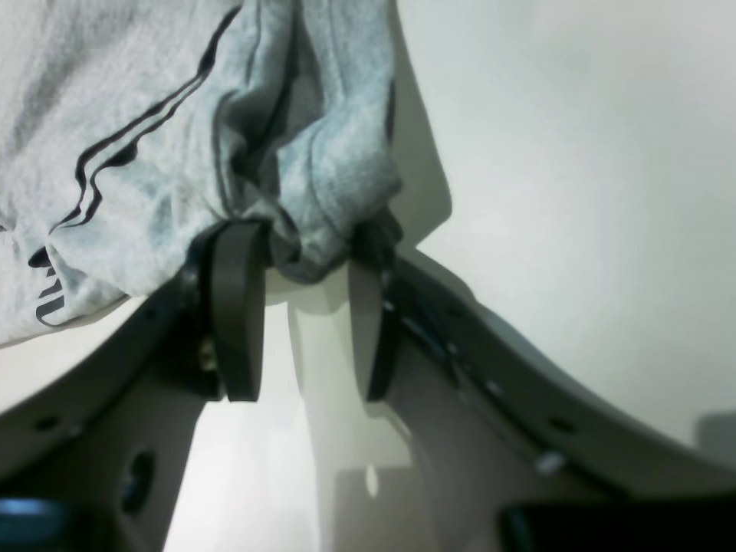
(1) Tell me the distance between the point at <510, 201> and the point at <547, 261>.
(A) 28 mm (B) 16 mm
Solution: B
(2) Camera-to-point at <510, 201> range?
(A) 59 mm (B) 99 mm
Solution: B
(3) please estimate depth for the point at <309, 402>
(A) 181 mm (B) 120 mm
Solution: B
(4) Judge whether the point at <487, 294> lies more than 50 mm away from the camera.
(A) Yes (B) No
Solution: A
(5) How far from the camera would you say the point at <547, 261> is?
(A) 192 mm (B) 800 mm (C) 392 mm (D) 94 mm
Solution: D
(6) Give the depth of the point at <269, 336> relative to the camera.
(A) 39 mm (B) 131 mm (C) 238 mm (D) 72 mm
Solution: B
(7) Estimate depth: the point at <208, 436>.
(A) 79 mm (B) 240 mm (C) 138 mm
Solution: C
